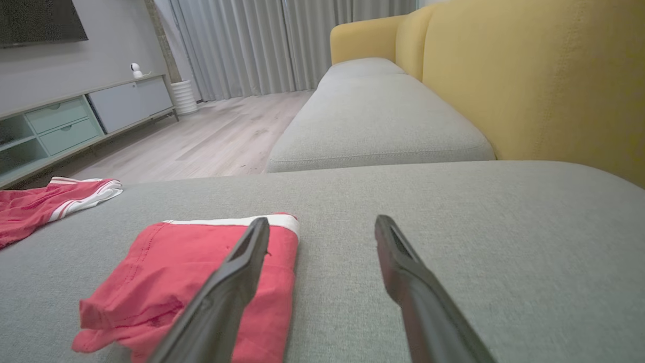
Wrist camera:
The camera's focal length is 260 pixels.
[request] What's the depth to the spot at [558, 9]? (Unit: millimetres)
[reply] It's 447 millimetres away.
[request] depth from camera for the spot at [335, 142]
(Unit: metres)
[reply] 0.655 metres.
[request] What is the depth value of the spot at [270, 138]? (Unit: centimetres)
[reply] That's 196.1 centimetres.
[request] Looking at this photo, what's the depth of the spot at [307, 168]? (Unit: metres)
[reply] Roughly 0.637 metres from the viewpoint.
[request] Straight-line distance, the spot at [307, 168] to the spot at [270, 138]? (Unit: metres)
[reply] approx 1.397 metres
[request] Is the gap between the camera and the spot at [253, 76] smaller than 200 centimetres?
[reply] no
